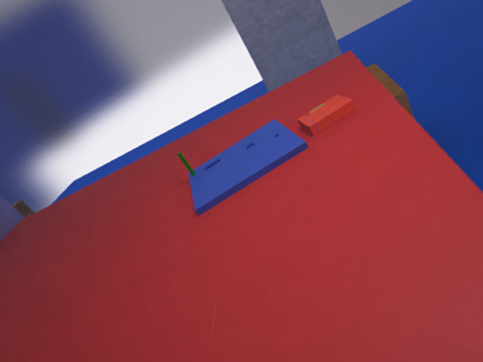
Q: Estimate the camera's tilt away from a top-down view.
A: 65 degrees.
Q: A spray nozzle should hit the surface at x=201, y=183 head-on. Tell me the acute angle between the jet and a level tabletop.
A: 90 degrees.
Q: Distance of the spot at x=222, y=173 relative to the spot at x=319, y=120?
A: 16 centimetres.
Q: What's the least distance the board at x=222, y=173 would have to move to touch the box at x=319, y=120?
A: 2 centimetres.
